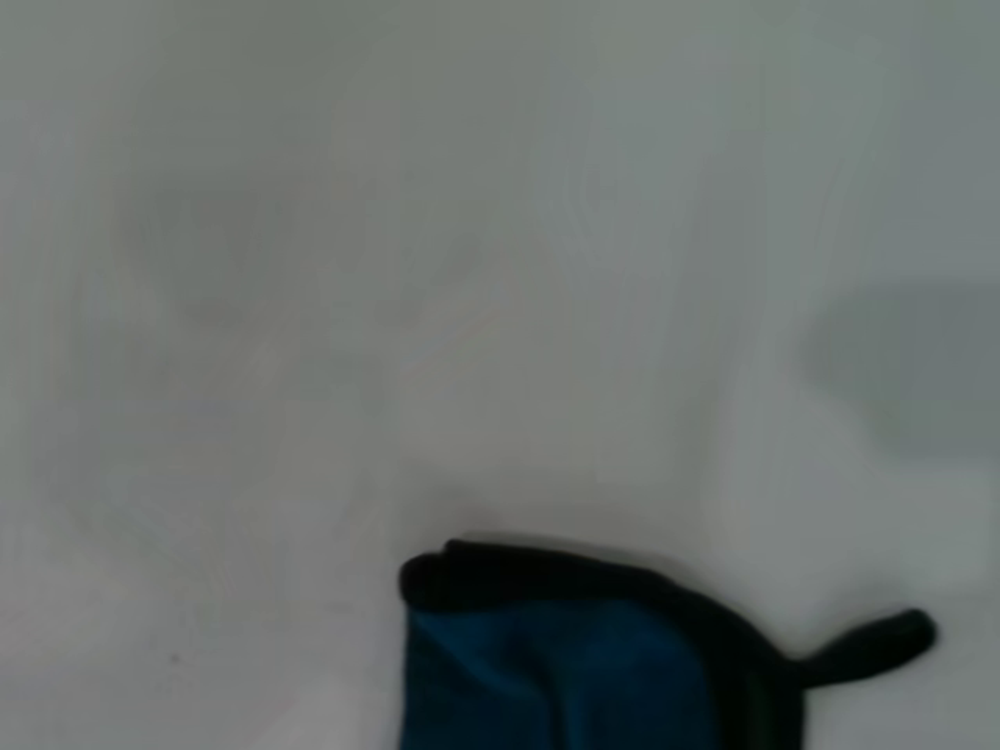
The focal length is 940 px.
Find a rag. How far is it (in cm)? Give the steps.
Position in the image: (585, 666)
Endpoints: (405, 644), (933, 644)
Size in pixels = 933 − 405 = 528 px
Actual size ≈ 14.9 cm
Depth = focal length × actual size / size in pixels = 940 × 14.9 / 528 = 26.5 cm
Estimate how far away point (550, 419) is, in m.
0.280
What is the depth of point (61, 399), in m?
0.300
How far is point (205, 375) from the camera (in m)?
0.295
